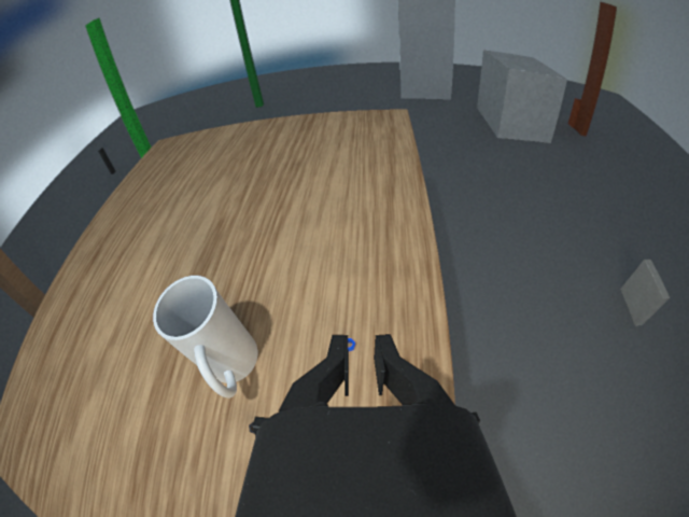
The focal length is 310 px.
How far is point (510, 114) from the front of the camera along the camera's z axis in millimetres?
1956

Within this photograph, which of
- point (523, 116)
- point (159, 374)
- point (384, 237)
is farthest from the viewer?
point (523, 116)

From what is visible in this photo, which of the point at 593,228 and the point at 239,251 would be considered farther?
the point at 593,228

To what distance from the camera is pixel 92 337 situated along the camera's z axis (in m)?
0.358

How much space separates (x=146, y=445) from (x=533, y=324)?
4.463 ft

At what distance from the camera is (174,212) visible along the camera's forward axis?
529mm

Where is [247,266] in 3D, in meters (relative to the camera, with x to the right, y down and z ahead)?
(-0.137, 0.011, 0.420)

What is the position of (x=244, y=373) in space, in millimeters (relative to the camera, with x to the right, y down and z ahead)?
(-109, 126, 310)

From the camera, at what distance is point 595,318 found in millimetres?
1091

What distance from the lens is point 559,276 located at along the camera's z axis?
4.160 feet

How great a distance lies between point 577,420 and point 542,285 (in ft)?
2.122

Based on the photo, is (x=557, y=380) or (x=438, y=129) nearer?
(x=557, y=380)

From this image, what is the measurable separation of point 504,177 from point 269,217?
71.59 inches

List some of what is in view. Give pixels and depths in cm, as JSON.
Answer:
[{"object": "mug", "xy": [210, 337], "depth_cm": 24.5}]

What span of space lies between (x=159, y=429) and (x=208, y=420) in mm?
68

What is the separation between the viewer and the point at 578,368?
0.966 meters

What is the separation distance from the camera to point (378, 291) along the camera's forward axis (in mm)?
373

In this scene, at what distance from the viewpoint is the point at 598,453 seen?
723 millimetres
